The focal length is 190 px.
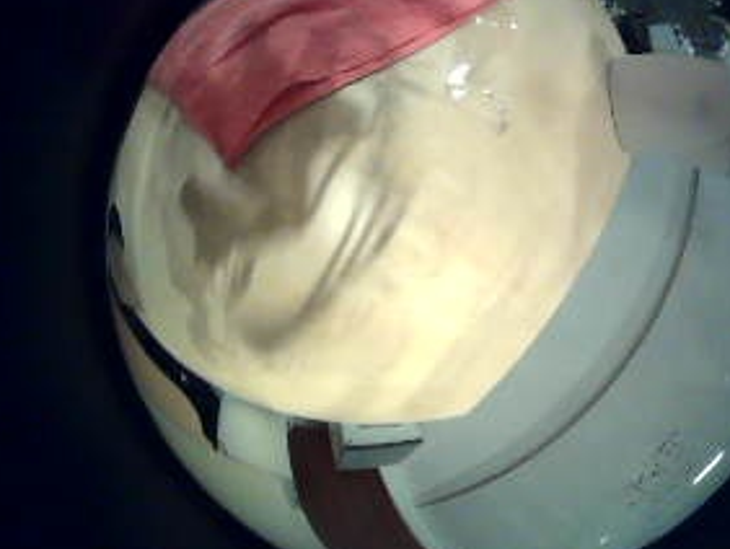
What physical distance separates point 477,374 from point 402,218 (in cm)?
24.4

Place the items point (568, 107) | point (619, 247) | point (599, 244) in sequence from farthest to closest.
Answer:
point (599, 244) > point (619, 247) > point (568, 107)

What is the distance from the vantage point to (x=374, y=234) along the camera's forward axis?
125mm

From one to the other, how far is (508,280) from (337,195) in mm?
170

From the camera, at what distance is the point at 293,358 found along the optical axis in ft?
0.568

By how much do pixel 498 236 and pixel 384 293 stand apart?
0.104 m

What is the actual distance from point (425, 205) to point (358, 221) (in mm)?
44

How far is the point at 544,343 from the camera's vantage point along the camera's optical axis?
1.577ft

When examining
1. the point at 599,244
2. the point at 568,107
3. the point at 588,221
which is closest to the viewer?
the point at 568,107

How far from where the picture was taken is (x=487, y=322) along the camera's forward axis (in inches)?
7.08

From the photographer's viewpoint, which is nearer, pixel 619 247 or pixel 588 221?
pixel 588 221

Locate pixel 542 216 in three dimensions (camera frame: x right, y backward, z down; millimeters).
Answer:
(160, -122, -52)

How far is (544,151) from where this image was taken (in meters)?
0.092

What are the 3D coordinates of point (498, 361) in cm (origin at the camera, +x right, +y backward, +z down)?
(17.5, -22.6, 13.6)

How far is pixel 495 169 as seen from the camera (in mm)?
104

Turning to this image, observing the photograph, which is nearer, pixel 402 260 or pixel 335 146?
pixel 335 146

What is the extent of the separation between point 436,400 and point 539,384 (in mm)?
584

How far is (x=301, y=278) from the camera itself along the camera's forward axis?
0.137m

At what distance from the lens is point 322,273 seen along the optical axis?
13.6 centimetres

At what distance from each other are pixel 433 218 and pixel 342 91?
0.097 m

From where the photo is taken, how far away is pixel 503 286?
0.516 ft

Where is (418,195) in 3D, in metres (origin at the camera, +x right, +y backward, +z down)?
(0.031, -0.114, -0.050)
